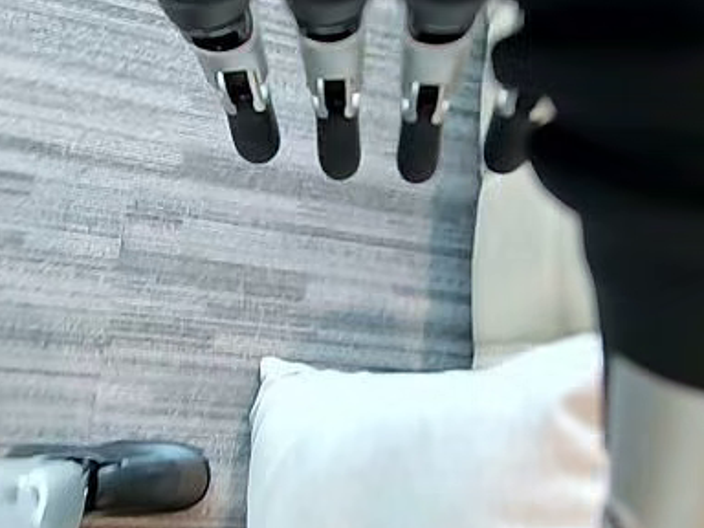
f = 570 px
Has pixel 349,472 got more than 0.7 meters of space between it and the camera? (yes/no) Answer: no
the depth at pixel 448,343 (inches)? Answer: Maybe 24.8 inches.
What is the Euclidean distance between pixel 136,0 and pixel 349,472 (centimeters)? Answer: 52.9 centimeters or so.
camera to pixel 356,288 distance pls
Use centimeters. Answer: It's 62.5 centimeters away.
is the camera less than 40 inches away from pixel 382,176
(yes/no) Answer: yes
